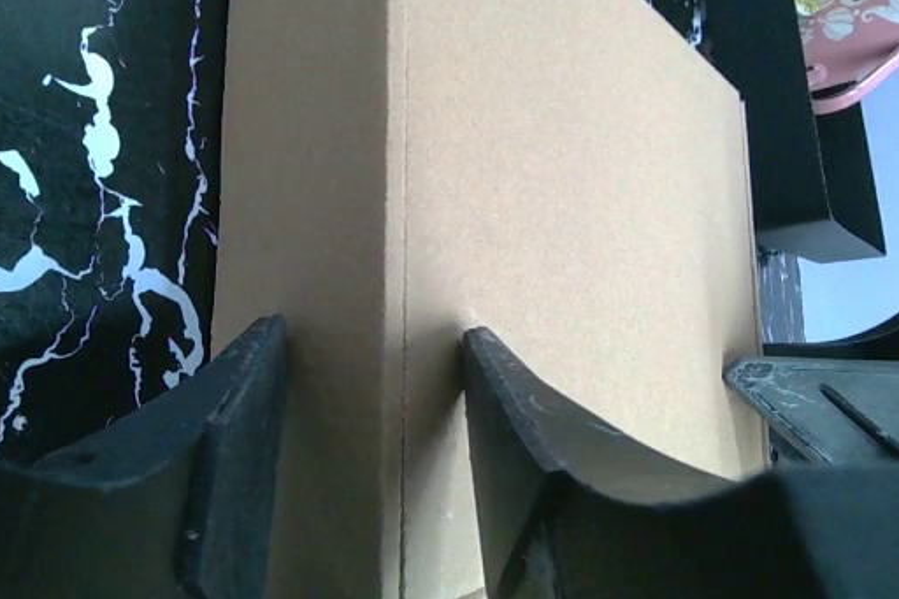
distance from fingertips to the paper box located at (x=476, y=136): 2 inches
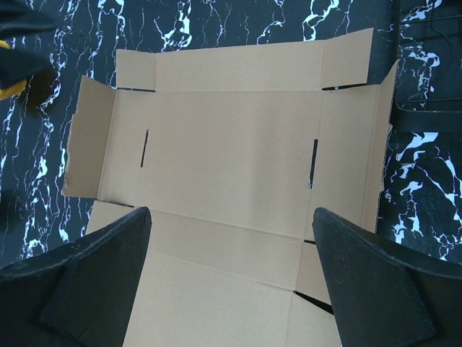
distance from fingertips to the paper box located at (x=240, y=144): 9 inches
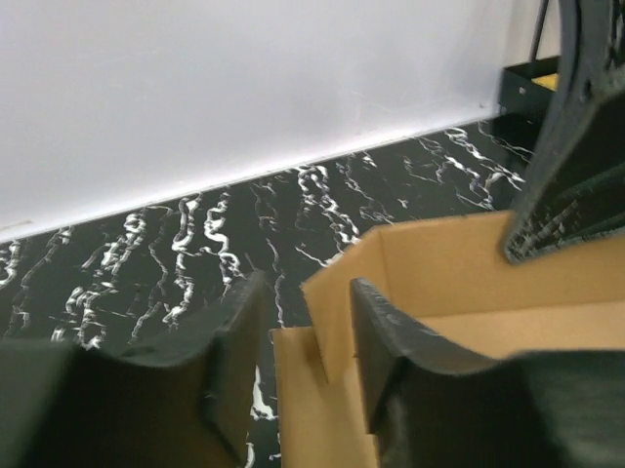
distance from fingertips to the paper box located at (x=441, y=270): 3 inches
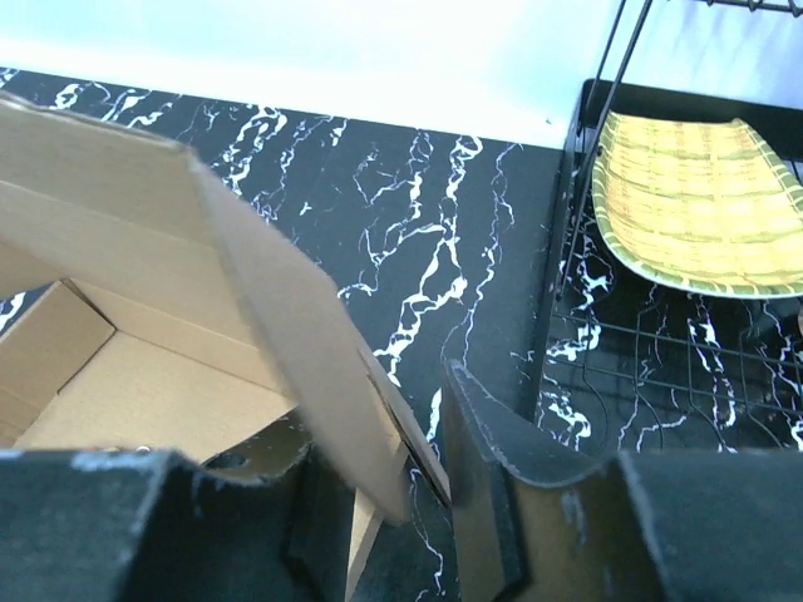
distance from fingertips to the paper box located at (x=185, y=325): 8 inches
